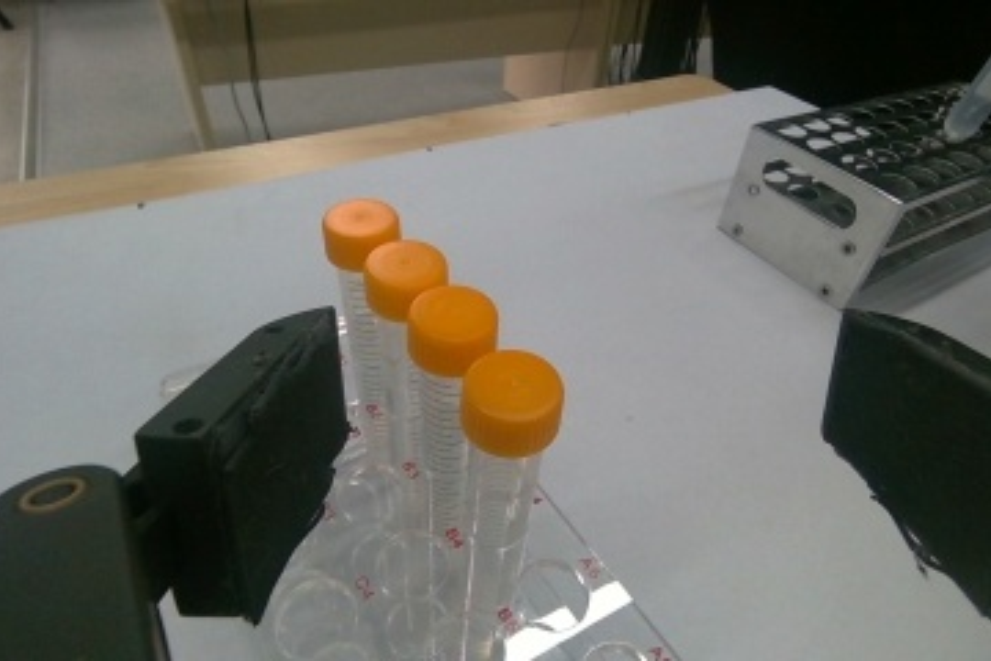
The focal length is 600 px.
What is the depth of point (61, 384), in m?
0.263
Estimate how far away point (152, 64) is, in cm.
231.5
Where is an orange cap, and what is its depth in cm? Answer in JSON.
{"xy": [513, 386], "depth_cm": 12.0}
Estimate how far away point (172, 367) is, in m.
0.276
